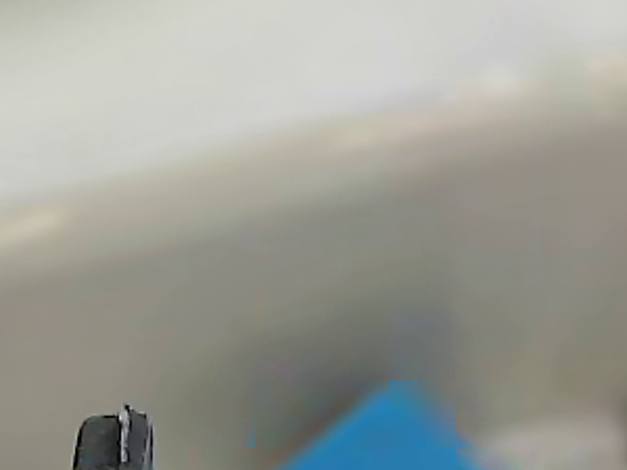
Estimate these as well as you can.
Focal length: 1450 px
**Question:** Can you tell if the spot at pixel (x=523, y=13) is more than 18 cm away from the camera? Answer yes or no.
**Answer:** Yes.

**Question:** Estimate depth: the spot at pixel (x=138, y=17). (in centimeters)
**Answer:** About 32.0 cm.

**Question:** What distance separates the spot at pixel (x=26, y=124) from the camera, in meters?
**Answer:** About 0.309 m.

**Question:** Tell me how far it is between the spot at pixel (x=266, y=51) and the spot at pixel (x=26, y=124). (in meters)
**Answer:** About 0.055 m.

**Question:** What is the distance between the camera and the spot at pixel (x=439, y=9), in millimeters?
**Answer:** About 313 mm.

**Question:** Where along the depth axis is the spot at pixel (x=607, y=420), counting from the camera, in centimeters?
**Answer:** About 26.4 cm.

